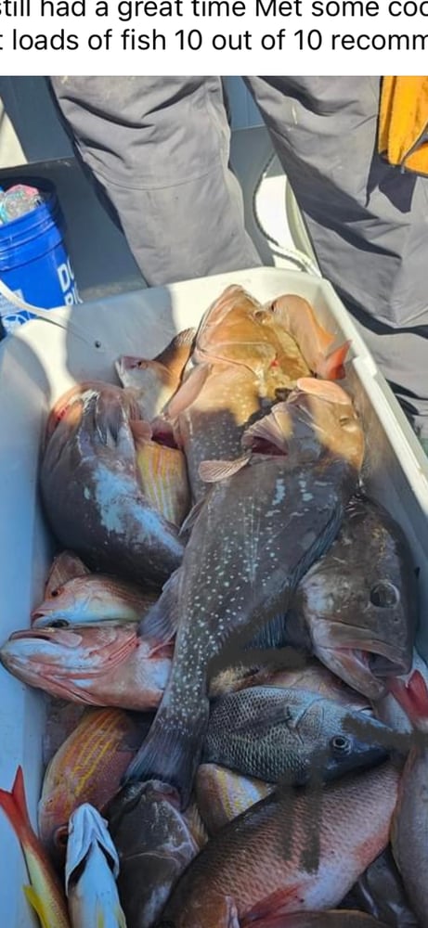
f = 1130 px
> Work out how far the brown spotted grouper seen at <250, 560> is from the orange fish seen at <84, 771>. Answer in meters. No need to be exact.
The distance is about 0.3 metres.
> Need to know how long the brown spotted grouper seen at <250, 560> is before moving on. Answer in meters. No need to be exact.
Approximately 0.6 metres.
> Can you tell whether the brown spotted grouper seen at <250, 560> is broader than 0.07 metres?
yes
